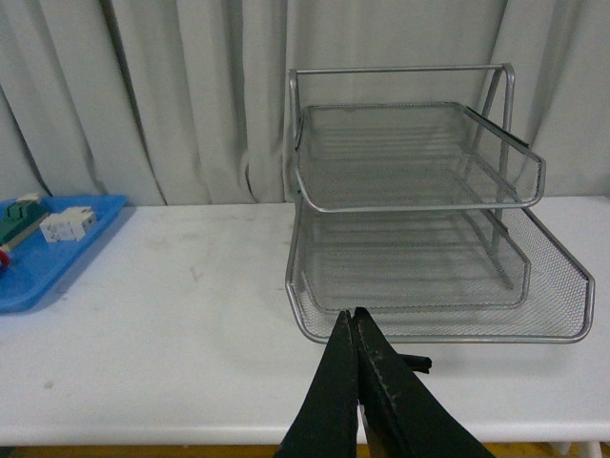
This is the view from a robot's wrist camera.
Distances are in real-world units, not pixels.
distance the point at (594, 233) and the point at (274, 135)
Approx. 55.1 cm.
The point at (486, 380) or the point at (274, 135): which one is farther away from the camera?
The point at (274, 135).
Camera distance of the point at (594, 233)?
Approx. 61.4 cm.
If I'm looking through this camera, how far away is the point at (19, 400)?
Approx. 39.1 cm.
Tell me the distance between the camera and the point at (110, 365).
Approx. 42.3 cm.
Does the point at (584, 145) or the point at (164, 380) sit farther from the camera?
The point at (584, 145).
Measure how far the point at (164, 380) and the point at (19, 400) are from each other.
Approx. 14.7 cm.
